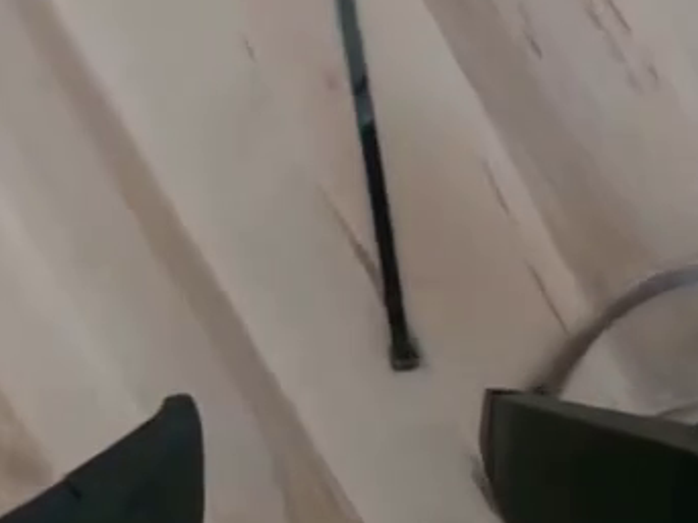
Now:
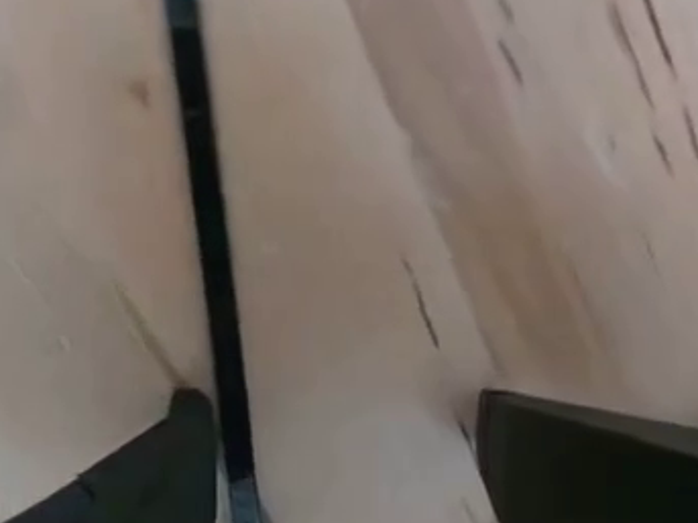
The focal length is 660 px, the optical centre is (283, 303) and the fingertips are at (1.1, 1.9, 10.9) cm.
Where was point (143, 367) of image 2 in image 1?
[343, 247]
